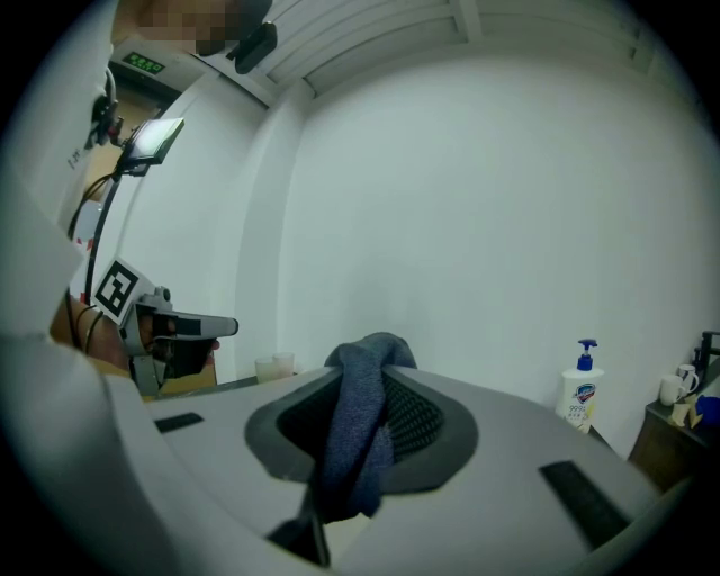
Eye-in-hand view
camera range to the spot at pixel (381,324): 50.1 centimeters
the spot at pixel (433,241) depth (from camera): 45.3 centimeters
nearer the camera, the spot at pixel (315,145) or the spot at pixel (397,207): the spot at pixel (397,207)
closer to camera (the spot at pixel (394,249) vs the spot at pixel (342,143)): the spot at pixel (394,249)
the spot at pixel (350,308) distance from viewpoint: 55.9 centimeters
Distance (the spot at pixel (394,249), the spot at pixel (350,308)): 23.9 centimeters
